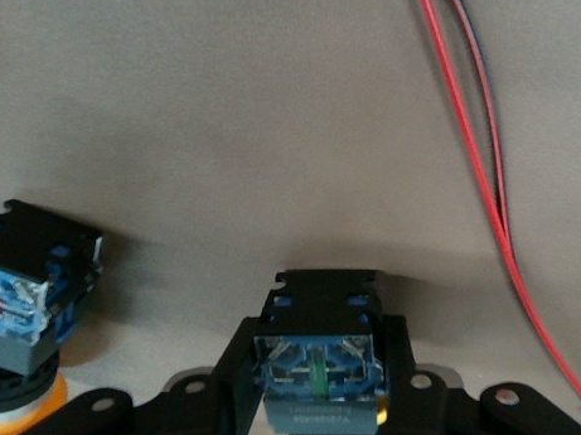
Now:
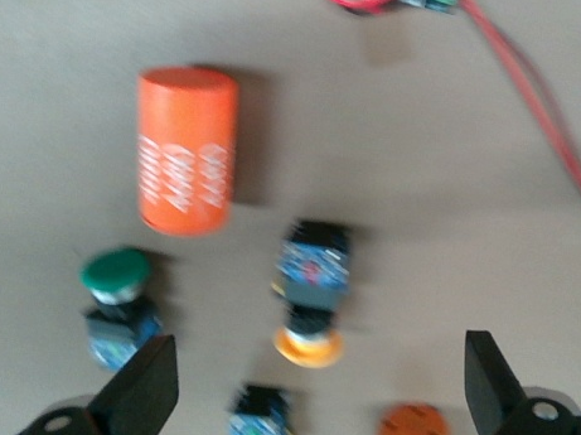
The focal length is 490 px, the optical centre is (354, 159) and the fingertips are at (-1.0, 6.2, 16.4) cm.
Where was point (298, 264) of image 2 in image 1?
out of view
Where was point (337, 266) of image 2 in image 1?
[32, 304]
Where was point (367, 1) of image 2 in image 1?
out of view
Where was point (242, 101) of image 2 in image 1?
out of view
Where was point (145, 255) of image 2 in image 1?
out of view
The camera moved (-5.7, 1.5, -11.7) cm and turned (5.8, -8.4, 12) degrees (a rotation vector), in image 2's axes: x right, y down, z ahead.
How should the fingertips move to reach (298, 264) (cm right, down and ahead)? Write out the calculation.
In image 1: out of view, so can't triangulate
Depth by eye ≈ 27.0 cm
Right of the camera = (x − centre x) × depth / focal length = (298 − 354) × 27.0 / 490 = -3.1 cm
Down from the camera = (y − centre y) × depth / focal length = (264 − 159) × 27.0 / 490 = 5.8 cm
Offset = (right, down, depth) − fingertips = (-3.1, 5.8, 27.0) − (-1.0, 6.2, 16.4) = (-2.1, -0.4, 10.6) cm
Between the fingers? no
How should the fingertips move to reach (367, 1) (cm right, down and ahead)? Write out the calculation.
In image 1: out of view, so can't triangulate
Depth by eye ≈ 22.8 cm
Right of the camera = (x − centre x) × depth / focal length = (367 − 354) × 22.8 / 490 = 0.6 cm
Down from the camera = (y − centre y) × depth / focal length = (1 − 159) × 22.8 / 490 = -7.4 cm
Offset = (right, down, depth) − fingertips = (0.6, -7.4, 22.8) − (-1.0, 6.2, 16.4) = (1.6, -13.6, 6.4) cm
Between the fingers? no
